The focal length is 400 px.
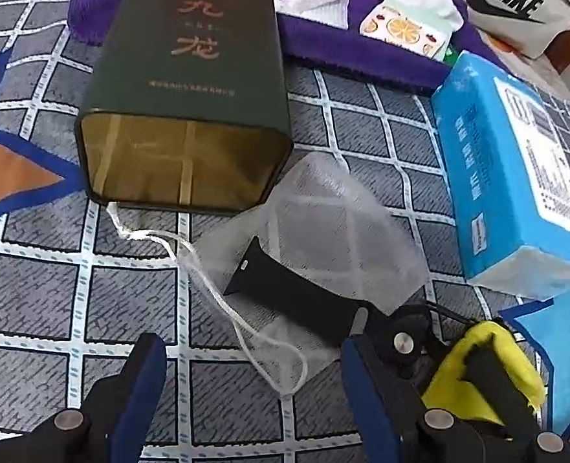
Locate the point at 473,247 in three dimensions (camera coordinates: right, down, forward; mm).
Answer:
(110, 9, 214)

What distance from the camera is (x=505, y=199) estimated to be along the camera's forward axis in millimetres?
191

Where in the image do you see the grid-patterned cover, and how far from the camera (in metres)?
(13, 246), 0.141 metres

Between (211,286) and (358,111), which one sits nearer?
(211,286)

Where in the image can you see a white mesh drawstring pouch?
(325, 206)

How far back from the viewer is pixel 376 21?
0.293 m

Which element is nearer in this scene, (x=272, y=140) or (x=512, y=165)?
(x=272, y=140)

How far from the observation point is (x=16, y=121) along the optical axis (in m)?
0.163

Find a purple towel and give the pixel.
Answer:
(343, 38)

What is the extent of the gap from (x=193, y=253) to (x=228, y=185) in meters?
0.034

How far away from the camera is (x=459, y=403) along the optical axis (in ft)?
0.500

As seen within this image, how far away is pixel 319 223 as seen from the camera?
0.657 ft

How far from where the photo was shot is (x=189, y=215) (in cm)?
17.8

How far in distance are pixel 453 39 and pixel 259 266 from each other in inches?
13.02

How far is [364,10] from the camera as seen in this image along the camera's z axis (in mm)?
331

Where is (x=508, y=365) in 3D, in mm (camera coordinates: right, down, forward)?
(109, 63, 161)

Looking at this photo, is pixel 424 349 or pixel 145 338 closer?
pixel 145 338

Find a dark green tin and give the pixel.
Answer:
(189,96)

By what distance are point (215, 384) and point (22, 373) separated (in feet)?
0.253

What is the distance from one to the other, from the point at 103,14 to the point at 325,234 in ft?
0.594

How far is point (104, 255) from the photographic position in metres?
0.156
